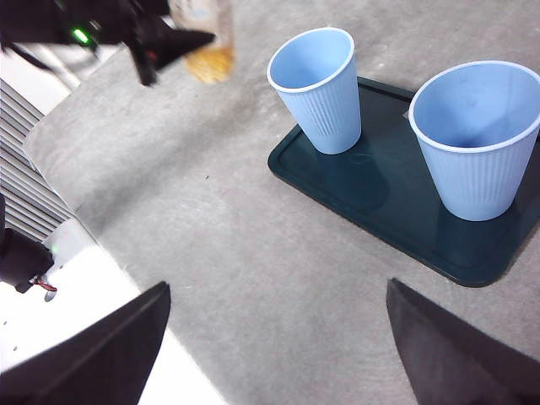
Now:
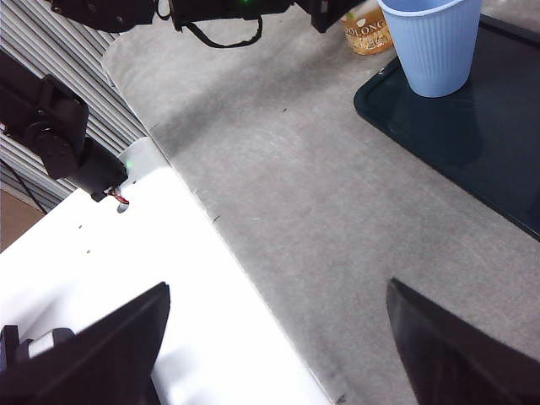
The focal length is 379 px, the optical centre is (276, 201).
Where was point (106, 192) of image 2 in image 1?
[32, 282]
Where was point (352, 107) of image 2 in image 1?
[267, 169]
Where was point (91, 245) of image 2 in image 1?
[18, 341]
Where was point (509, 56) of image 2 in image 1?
[391, 112]
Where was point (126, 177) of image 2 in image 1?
[53, 263]
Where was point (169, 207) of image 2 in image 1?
[98, 288]
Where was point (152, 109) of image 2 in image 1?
[76, 189]
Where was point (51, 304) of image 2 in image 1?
out of view
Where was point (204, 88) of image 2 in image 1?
[128, 163]
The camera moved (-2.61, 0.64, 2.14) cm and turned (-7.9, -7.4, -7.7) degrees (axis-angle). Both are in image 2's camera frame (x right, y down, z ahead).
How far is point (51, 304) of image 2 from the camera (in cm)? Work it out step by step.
Same point in image 1: out of view, so can't triangulate
Depth by eye: about 46.0 cm
